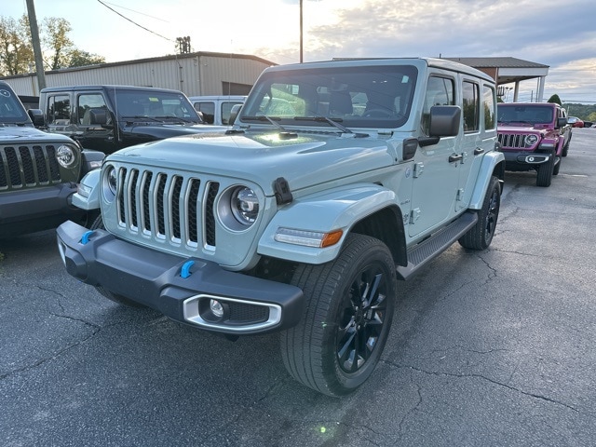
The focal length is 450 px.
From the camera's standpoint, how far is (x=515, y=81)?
40875mm

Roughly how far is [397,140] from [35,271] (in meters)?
3.69

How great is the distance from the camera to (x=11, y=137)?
439 cm

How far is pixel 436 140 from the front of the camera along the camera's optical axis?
3295 millimetres

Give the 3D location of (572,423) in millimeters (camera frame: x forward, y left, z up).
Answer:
(2355, -1443, -1051)

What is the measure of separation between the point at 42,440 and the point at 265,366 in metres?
1.25

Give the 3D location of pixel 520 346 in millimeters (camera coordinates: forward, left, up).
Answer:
(3133, -1554, -864)

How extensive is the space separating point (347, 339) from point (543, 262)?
3.46 m

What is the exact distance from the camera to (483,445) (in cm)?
220

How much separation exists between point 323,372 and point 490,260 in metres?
3.45

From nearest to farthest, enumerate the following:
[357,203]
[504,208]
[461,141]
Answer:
[357,203] → [461,141] → [504,208]

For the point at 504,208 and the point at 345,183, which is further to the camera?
the point at 504,208

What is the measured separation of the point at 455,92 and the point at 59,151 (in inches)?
154

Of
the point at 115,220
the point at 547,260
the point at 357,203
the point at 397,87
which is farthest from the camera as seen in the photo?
the point at 547,260

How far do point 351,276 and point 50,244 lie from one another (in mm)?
4459

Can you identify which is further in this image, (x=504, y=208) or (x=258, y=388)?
(x=504, y=208)

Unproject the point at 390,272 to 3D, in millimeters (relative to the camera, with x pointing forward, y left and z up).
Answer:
(2639, -546, -288)

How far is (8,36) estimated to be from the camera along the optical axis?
4512 cm

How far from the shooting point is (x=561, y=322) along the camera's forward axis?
3504 millimetres

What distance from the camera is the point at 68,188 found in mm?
4527

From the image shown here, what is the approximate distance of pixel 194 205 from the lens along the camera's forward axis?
7.60 ft

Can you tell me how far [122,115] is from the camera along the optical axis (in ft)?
24.7

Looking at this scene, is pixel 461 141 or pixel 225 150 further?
pixel 461 141
